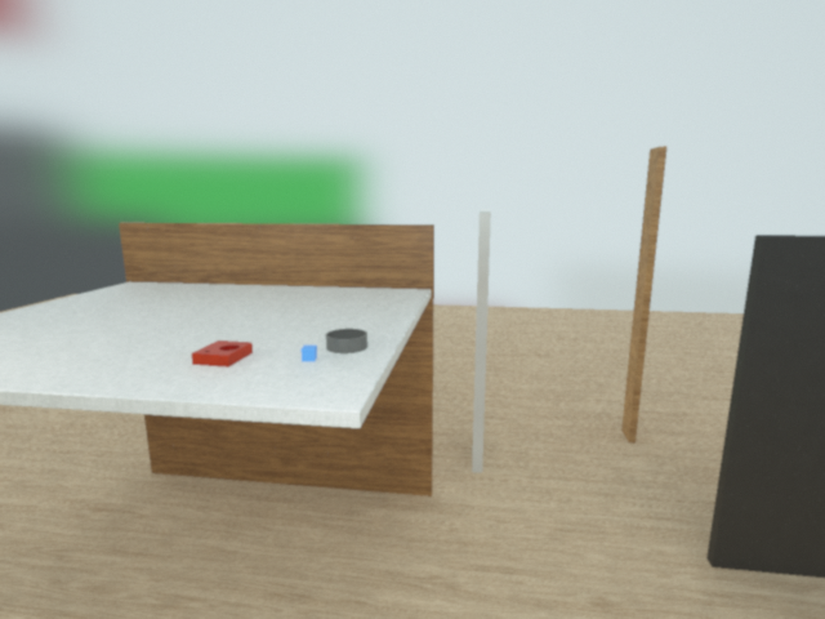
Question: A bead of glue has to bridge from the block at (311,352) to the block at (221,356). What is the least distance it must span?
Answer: ~124 millimeters.

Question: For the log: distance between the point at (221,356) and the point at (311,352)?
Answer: ~179 millimeters.

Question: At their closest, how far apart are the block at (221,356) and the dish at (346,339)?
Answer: ~159 millimeters.

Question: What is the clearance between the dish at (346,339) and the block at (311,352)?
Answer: ~43 millimeters.

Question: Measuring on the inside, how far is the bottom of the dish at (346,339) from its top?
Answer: ~29 millimeters.

